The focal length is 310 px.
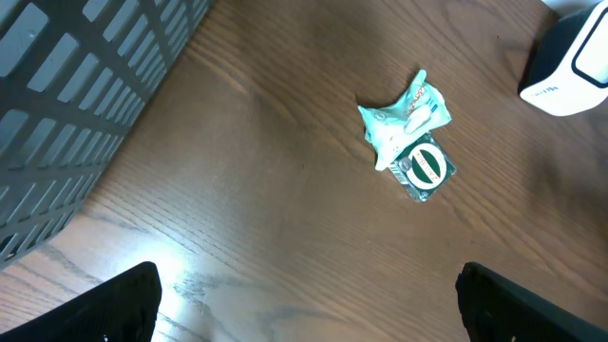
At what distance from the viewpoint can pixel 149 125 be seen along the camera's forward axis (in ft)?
1.06

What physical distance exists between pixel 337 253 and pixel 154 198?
0.22 m

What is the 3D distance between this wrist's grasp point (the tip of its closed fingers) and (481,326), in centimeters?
4.9

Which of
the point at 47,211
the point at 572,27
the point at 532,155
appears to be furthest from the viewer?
the point at 532,155

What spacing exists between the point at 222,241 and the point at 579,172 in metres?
0.53

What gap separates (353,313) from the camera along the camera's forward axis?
379 millimetres

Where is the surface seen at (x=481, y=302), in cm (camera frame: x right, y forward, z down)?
(4.5, 7.9, 3.4)

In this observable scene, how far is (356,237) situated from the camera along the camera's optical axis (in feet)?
1.25

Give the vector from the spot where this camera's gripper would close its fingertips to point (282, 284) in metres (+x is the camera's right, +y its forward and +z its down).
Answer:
(-0.027, 0.263, 0.097)

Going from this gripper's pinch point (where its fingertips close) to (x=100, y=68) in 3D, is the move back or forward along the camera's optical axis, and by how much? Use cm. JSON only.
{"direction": "forward", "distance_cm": 8.9}

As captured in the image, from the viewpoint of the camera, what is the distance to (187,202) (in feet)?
1.09

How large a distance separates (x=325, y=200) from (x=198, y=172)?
14.9cm

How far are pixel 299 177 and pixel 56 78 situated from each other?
0.25 metres

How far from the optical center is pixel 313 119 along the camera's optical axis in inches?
14.44

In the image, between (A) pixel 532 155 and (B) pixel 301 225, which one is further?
(A) pixel 532 155

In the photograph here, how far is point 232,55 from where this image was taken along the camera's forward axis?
34.5 centimetres

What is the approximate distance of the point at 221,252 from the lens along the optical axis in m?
0.34

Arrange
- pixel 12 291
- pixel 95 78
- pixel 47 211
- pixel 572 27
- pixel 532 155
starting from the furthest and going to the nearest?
pixel 532 155 > pixel 572 27 > pixel 12 291 > pixel 47 211 > pixel 95 78

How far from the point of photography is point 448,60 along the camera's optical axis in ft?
1.35

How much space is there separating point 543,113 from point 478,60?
13.4cm

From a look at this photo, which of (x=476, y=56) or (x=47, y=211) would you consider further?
(x=476, y=56)

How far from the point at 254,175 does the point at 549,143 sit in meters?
0.43

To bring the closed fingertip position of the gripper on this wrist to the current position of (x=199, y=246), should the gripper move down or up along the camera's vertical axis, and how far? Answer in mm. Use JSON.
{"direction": "down", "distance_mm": 48}

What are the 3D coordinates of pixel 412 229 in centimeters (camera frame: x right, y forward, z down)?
(13.7, 39.8, 7.4)

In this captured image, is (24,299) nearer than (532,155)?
Yes

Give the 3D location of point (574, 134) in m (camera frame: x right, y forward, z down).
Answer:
(0.407, 0.464, -0.057)

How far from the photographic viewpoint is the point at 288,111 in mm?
360
